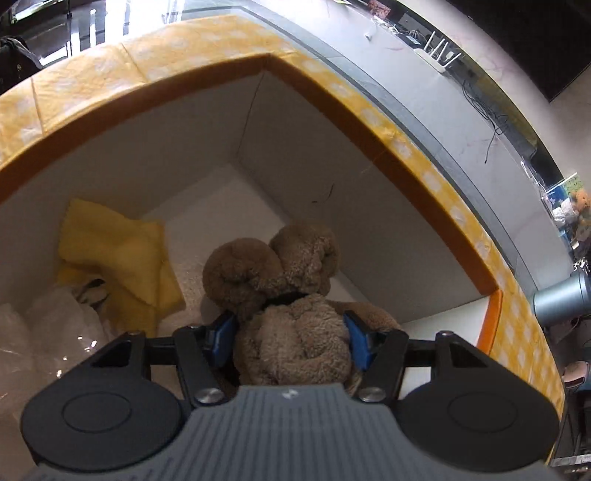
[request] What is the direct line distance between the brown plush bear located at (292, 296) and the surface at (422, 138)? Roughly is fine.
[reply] 143 cm
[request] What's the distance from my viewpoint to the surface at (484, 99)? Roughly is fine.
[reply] 115 cm
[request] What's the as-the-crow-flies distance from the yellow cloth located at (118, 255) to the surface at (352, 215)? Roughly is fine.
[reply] 15 cm
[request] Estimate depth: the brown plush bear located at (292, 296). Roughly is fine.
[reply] 12 cm
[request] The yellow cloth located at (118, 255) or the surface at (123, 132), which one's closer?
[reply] the surface at (123, 132)
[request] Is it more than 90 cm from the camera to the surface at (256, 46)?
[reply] nope
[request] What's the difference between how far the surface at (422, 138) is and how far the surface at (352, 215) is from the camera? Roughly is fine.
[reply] 105 cm
